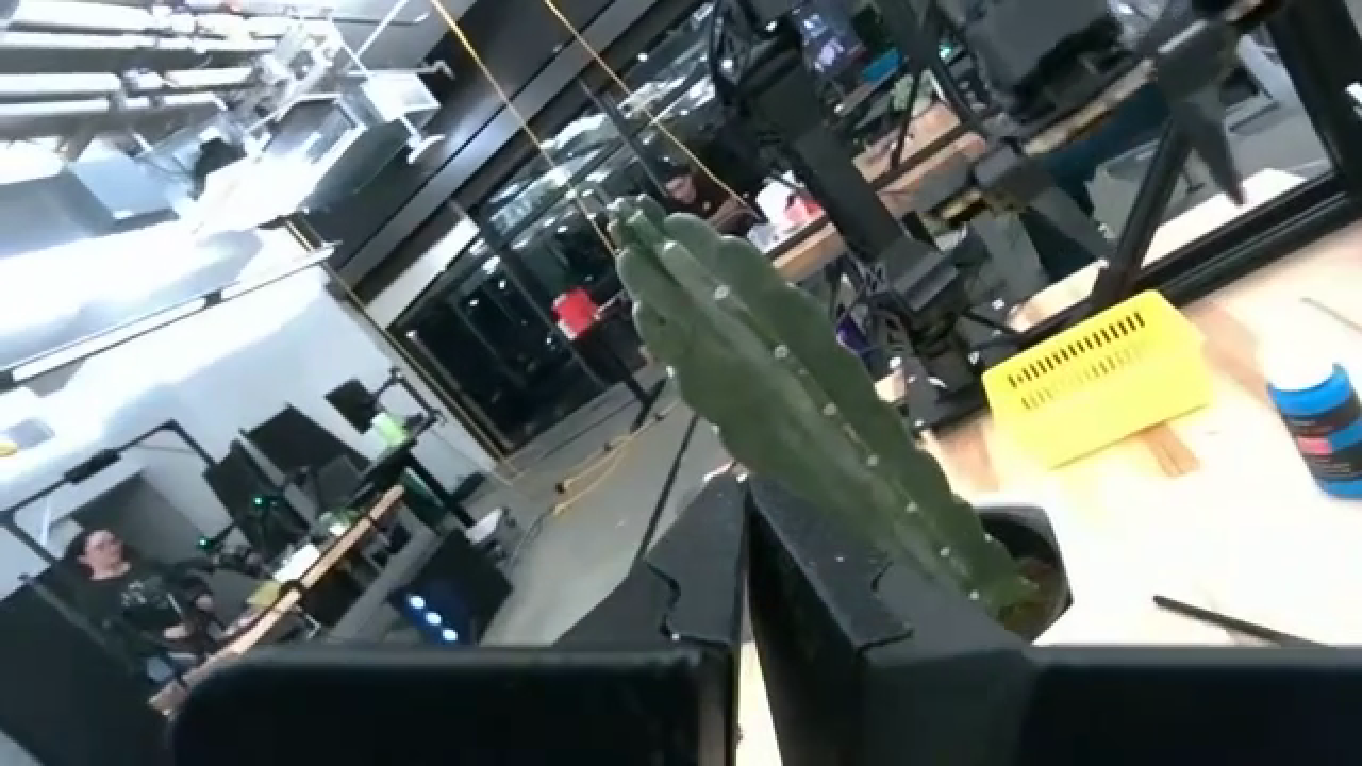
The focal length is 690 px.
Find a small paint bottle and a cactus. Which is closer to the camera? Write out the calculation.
Small paint bottle: pixel (1311, 392), depth ≈ 36.9 cm
Cactus: pixel (773, 381), depth ≈ 27.7 cm
Depths: 27.7 < 36.9
Closer: cactus
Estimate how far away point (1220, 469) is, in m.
0.46
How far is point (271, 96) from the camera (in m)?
3.73
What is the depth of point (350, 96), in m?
4.13
